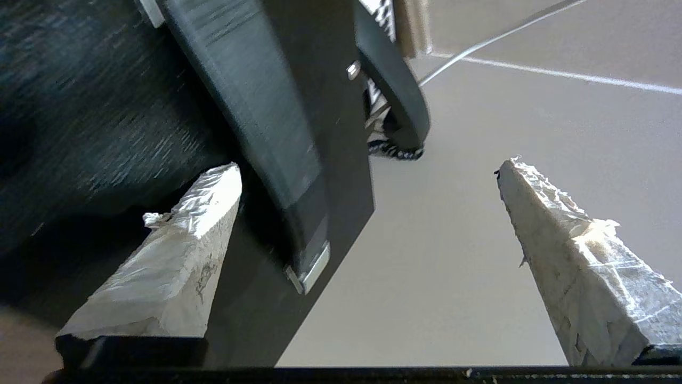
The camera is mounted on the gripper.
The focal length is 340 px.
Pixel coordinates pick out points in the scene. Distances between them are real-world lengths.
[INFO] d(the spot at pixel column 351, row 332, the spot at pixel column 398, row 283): 0.088 meters.
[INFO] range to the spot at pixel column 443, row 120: 0.519 meters.
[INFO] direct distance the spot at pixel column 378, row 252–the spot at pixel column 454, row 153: 0.177 meters.
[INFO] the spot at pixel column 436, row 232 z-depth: 0.455 meters.
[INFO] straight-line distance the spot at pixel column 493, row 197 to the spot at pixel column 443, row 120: 0.147 meters.
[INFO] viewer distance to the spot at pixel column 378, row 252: 0.479 meters.
